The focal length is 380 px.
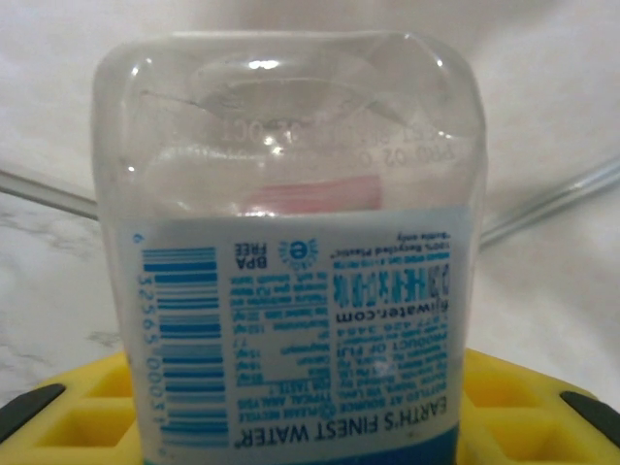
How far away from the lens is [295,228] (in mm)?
48

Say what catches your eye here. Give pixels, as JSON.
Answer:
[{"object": "clear blue-labelled bottle", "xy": [291, 194]}]

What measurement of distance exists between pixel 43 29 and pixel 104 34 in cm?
5.3

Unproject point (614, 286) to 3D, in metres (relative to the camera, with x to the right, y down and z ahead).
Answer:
(0.478, 0.085, 0.591)

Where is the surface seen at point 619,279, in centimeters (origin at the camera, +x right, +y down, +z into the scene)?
(48.3, 7.3, 58.9)

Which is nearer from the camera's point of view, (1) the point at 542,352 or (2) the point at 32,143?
(2) the point at 32,143

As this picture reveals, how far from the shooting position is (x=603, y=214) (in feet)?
2.065

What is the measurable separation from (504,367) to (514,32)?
444 millimetres

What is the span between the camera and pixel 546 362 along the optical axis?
62.8 cm

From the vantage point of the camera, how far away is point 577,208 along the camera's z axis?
66.2 centimetres

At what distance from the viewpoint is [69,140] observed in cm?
46.7

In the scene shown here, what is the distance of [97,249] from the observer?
1.738 ft

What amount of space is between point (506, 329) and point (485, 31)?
1.697 ft

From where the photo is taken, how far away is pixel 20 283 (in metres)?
0.447

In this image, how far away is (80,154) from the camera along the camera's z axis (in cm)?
48.9

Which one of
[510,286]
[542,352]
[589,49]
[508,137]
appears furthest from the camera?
[510,286]

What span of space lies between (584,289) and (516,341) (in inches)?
5.51

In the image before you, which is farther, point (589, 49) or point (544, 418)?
point (589, 49)
